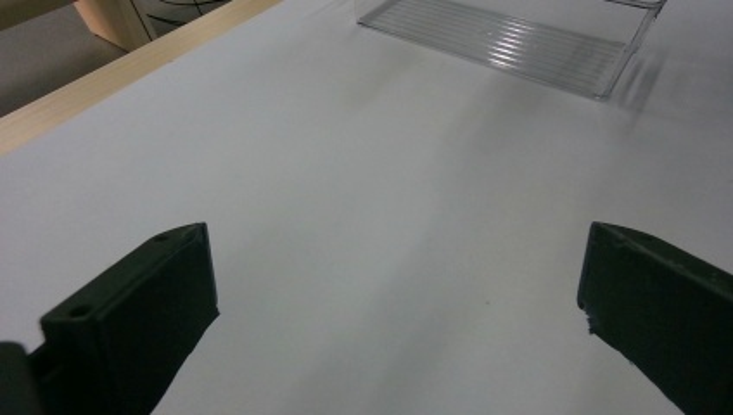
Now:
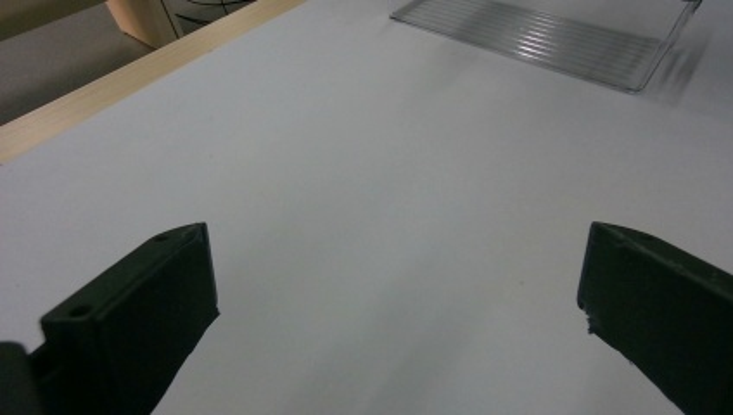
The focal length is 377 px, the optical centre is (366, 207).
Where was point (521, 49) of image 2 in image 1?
[488, 54]
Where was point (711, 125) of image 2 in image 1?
[674, 131]
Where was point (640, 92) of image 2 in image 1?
[606, 98]
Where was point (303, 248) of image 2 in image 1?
[264, 271]
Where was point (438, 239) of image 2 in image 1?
[403, 258]
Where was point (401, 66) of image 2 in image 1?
[369, 74]
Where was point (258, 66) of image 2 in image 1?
[221, 76]
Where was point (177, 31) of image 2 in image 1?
[149, 33]
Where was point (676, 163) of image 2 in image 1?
[641, 171]
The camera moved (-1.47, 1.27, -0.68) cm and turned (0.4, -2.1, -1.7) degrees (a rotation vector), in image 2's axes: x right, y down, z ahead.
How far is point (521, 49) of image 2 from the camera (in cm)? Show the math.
Same point in image 1: (488, 54)
Lens distortion: small
Corrected for the turn = (488, 54) rotated by (-0.4, 2.1, 1.7) degrees = (508, 59)
Disparity in x = 508 − 521 = -13 px
Pixels from centre = 508 − 366 = 142 px
Depth = (focal length × move right − pixels from centre × move ahead) ÷ disparity = (377 × (-1.47) − 142 × (-0.68)) ÷ (-13) = (-554.19 − (-96.56)) ÷ (-13) = -457.63 ÷ (-13) = 35.2 cm
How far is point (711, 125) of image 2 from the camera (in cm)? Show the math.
Same point in image 1: (674, 131)
Lens distortion: small
Corrected for the turn = (674, 131) rotated by (-0.4, 2.1, 1.7) degrees = (700, 141)
Disparity in y = 141 − 125 = 16 px
Pixels from centre = 141 − 207 = -66 px
Depth = (focal length × move down − pixels from centre × move ahead) ÷ disparity = (377 × 1.27 − (-66) × (-0.68)) ÷ 16 = (478.79 − 44.88) ÷ 16 = 433.91 ÷ 16 = 27.1 cm
